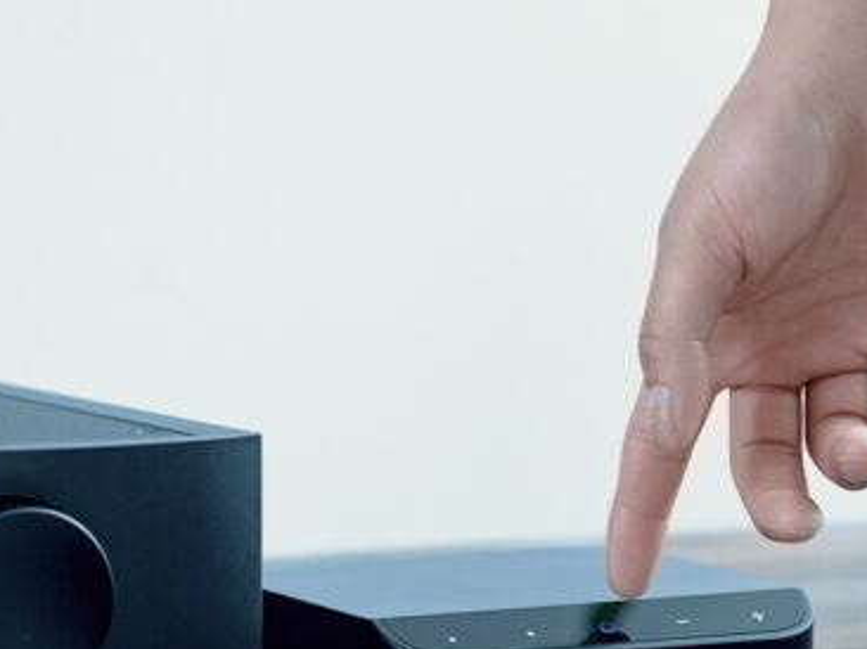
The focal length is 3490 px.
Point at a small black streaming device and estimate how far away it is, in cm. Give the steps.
Location: (527, 638)
Edge pixels: (266, 638), (806, 643)
Size in the image = √((806 - 266)² + (643 - 638)²) = 540 px
Physical size ≈ 16.8 cm
Depth = focal length · physical size / size in the image = 3490 · 16.8 / 540 = 108.6 cm
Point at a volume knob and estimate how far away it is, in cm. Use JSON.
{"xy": [17, 595], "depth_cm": 99.2}
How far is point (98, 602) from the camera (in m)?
1.004
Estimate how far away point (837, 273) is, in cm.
116.1
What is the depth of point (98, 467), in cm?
100.6
